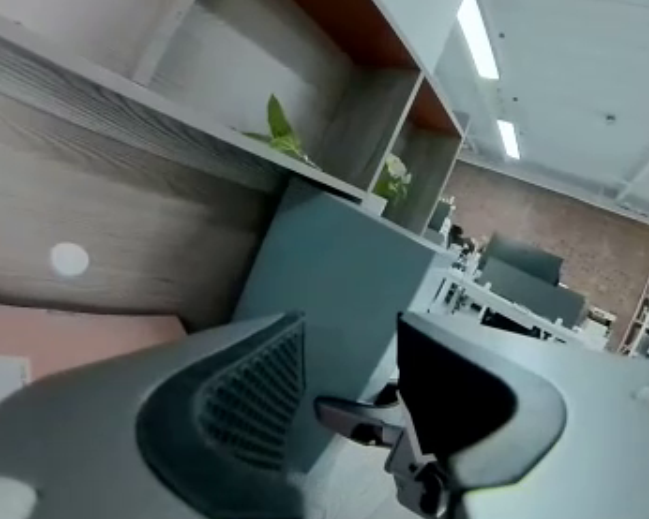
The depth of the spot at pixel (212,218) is 40.3 centimeters.
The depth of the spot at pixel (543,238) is 391.7 centimeters.
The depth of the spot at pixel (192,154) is 31.6 centimeters.
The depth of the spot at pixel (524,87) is 223.3 centimeters.
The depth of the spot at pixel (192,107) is 29.4 centimeters.
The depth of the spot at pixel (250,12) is 26.3 centimeters.
